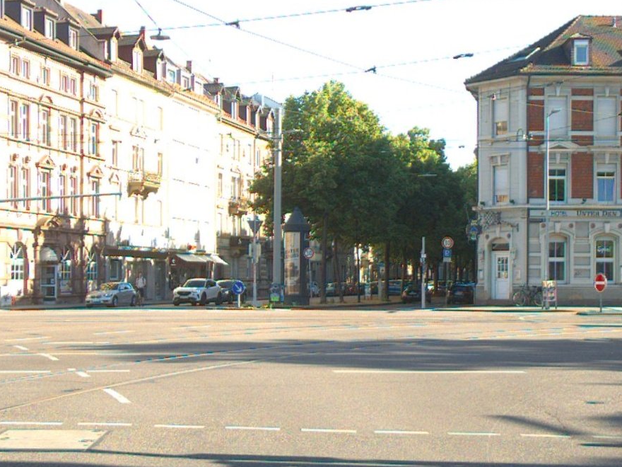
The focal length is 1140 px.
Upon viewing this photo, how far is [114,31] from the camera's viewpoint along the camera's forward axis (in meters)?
77.9

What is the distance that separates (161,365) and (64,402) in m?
5.15

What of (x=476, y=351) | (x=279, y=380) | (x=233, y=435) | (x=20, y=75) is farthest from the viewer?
(x=20, y=75)

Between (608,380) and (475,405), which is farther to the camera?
(608,380)

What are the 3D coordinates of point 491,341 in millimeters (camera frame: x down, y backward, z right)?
(2116, -23473, 3705)

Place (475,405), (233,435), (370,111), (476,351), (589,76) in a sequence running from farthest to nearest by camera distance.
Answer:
(370,111), (589,76), (476,351), (475,405), (233,435)

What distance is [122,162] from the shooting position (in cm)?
7897

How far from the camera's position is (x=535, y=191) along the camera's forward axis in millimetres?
58187

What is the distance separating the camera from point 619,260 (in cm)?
5833

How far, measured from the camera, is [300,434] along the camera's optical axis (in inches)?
405

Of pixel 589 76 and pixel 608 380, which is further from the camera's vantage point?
pixel 589 76

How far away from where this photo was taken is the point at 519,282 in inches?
2286

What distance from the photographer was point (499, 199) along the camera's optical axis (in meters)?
60.1

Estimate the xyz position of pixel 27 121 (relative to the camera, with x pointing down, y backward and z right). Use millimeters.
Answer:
(-6262, -66705, -16621)

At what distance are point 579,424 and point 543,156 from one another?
4787 cm

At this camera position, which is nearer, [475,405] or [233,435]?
[233,435]

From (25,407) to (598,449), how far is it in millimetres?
5796

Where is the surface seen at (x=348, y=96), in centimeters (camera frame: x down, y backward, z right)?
(-806, -7101, 232)

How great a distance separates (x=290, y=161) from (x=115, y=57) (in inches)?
696

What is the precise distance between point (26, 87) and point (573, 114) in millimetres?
30994

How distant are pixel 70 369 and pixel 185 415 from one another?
5526 millimetres

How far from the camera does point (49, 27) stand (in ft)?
237

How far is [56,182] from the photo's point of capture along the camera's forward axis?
69794 millimetres
